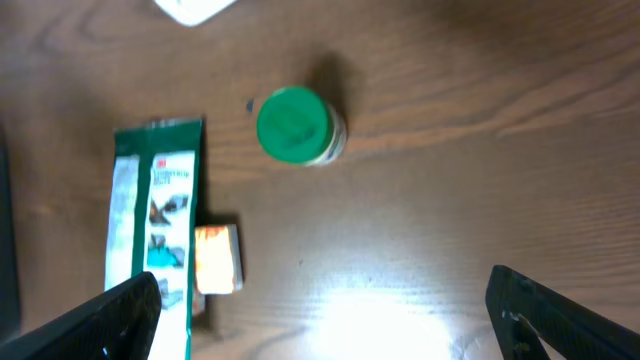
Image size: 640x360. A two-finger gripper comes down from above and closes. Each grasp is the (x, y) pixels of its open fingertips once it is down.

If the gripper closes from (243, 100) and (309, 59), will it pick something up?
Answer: No

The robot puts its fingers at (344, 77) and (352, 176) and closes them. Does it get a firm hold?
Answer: No

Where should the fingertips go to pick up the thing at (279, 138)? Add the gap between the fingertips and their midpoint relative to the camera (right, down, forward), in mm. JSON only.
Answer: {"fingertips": [[288, 173], [319, 85]], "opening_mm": 86, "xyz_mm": [-13, -45, 304]}

